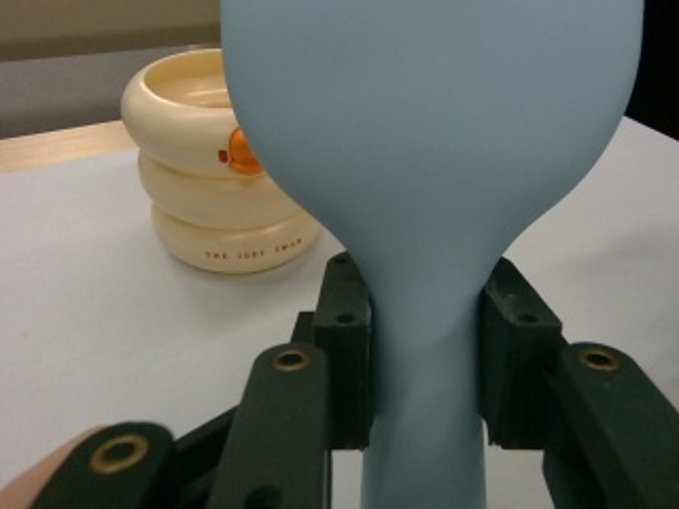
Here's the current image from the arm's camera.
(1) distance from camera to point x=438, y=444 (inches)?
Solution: It's roughly 3.4 in from the lens.
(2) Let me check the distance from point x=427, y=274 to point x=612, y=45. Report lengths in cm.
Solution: Estimated: 4.7 cm.
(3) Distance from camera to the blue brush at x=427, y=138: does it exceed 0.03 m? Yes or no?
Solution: Yes.
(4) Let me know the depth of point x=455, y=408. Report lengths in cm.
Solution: Looks like 8.7 cm.
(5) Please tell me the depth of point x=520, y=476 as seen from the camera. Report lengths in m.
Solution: It's 0.192 m away.
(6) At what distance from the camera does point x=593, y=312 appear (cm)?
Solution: Looks like 26.6 cm.
